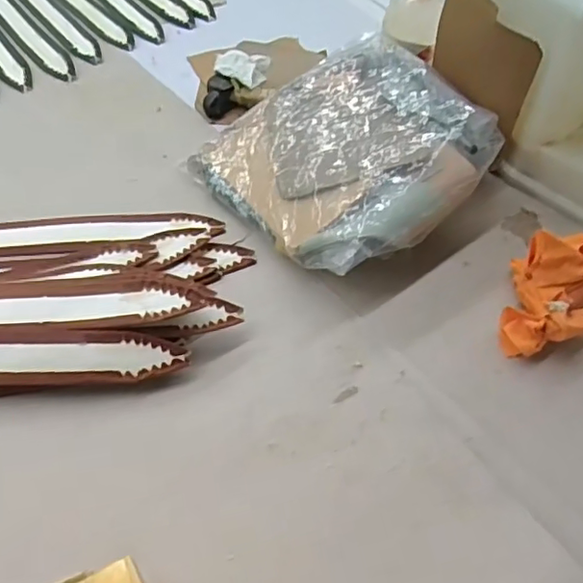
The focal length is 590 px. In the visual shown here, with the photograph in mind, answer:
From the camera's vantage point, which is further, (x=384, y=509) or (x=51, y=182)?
(x=51, y=182)

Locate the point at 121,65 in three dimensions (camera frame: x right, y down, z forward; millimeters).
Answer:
(-191, -254, 662)

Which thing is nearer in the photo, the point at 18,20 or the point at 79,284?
the point at 79,284

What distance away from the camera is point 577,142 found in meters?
0.503

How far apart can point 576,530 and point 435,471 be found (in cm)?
8.5

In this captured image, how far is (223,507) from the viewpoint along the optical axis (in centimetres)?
35.1

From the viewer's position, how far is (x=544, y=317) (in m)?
0.414

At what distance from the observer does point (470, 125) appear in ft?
1.650

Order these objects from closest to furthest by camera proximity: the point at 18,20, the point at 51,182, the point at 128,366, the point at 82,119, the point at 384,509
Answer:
the point at 384,509
the point at 128,366
the point at 51,182
the point at 82,119
the point at 18,20

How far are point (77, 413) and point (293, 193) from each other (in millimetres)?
233

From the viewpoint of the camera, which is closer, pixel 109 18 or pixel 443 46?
pixel 443 46

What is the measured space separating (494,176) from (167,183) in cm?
30.3

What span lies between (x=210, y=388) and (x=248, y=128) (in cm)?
25.7

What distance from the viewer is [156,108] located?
61.2 cm

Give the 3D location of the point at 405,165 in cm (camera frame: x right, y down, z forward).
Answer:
(9.2, -10.1, 47.3)

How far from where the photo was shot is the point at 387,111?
20.11 inches

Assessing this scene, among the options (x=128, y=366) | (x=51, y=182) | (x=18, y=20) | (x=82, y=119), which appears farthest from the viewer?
(x=18, y=20)

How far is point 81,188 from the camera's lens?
53.3 centimetres

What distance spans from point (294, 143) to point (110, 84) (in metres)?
0.255

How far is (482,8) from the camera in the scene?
1.633ft

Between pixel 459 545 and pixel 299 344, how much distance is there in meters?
0.166

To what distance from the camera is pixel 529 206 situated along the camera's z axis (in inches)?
20.81

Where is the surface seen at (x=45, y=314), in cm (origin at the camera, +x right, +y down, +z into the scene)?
(-16.8, 1.5, 40.2)
